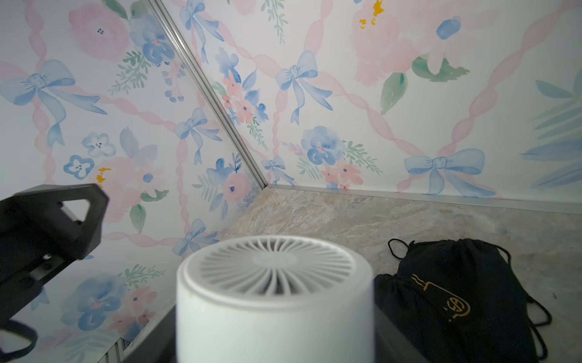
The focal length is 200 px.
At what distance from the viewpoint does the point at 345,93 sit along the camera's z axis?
49.1 centimetres

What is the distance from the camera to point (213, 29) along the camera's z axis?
64.9cm

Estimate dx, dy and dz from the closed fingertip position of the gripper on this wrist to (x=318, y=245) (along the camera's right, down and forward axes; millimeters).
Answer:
(19, -21, 6)

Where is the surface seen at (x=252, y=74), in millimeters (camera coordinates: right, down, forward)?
(-83, -322, 655)

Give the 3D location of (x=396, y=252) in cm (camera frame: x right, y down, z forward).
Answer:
(27.3, 15.2, 46.9)

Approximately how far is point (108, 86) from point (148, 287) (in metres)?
0.633

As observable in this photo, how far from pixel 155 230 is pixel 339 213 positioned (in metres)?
0.641

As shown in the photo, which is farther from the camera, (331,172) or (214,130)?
(214,130)

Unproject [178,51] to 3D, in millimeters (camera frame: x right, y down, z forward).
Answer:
(-373, -458, 768)

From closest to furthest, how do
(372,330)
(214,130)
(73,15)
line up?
(372,330) → (73,15) → (214,130)

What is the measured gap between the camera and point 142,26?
2.290 feet

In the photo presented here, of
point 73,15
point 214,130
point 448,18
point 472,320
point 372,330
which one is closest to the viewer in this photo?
point 372,330

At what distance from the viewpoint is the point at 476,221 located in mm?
447

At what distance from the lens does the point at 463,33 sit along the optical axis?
0.318 meters

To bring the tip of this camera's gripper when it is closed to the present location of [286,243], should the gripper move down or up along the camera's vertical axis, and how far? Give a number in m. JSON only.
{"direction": "up", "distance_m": 0.021}

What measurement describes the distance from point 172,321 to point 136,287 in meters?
0.798

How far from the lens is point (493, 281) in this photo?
28.3cm

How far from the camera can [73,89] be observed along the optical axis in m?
0.581

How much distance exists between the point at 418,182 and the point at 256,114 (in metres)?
0.550

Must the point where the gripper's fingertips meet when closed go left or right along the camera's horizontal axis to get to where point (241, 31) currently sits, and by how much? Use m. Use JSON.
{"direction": "left", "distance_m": 0.107}

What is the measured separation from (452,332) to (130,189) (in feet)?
2.779

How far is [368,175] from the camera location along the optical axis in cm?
58.5

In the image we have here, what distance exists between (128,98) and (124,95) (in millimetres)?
13

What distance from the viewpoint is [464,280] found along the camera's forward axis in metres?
0.302

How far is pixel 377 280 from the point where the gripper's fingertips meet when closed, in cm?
35.1

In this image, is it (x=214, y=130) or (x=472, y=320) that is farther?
(x=214, y=130)
